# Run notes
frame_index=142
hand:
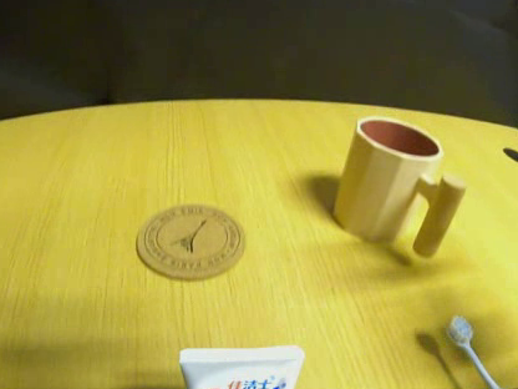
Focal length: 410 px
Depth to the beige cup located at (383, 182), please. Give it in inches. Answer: 12.2
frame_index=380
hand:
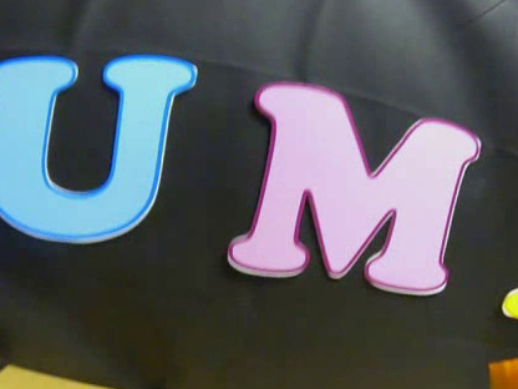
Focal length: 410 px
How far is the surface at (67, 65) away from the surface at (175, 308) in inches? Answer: 18.3
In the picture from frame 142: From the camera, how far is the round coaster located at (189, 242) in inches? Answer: 12.4
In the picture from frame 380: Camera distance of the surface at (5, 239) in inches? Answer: 21.4
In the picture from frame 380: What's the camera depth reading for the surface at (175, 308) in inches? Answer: 22.9
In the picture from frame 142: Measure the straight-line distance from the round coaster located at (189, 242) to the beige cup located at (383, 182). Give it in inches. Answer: 6.5
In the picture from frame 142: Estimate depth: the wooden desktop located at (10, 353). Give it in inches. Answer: 8.2
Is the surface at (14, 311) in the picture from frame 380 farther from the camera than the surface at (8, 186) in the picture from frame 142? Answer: yep
